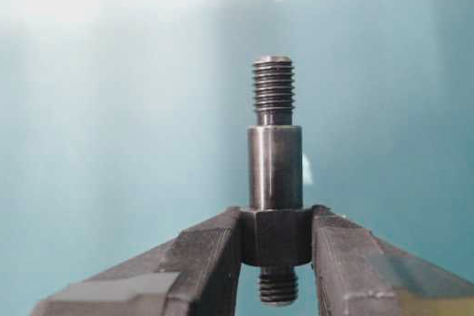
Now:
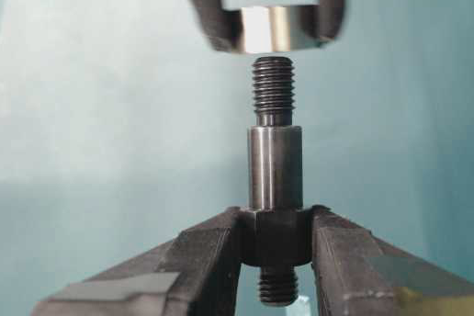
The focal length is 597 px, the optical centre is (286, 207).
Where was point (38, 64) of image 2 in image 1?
out of view
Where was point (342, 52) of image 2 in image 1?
out of view
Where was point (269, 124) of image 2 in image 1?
moved
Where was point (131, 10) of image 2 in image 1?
out of view
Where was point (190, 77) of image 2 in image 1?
out of view
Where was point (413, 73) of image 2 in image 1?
out of view
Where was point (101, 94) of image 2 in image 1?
out of view
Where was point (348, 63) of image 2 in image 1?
out of view
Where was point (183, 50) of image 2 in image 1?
out of view
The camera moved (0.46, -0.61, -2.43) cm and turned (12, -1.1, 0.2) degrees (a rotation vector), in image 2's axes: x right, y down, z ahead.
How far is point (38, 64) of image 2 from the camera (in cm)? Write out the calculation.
In image 1: out of view, so can't triangulate
Estimated depth ≈ 38.4 cm
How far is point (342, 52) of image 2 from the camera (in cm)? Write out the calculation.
In image 1: out of view, so can't triangulate
Estimated depth ≈ 35.7 cm
